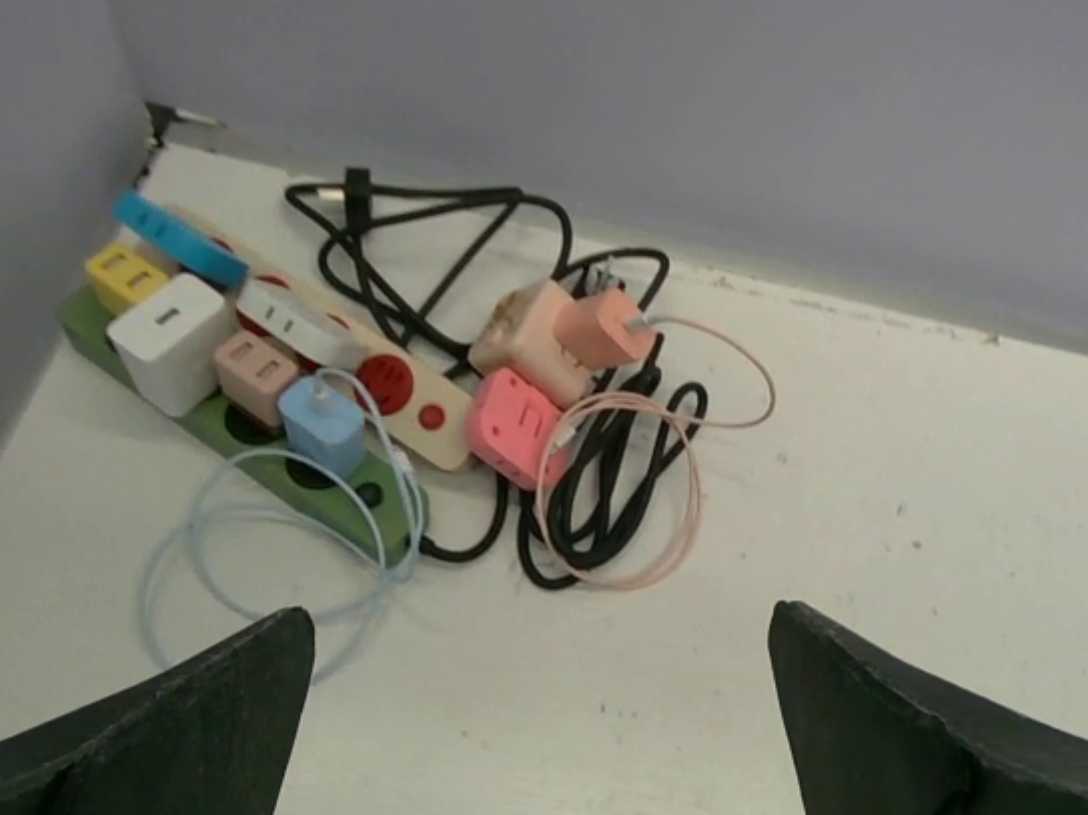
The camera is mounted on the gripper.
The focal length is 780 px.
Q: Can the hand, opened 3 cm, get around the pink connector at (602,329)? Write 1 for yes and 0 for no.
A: 0
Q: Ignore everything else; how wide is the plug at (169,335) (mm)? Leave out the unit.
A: 60
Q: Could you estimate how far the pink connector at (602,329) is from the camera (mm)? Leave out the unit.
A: 433
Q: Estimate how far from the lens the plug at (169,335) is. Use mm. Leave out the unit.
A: 392
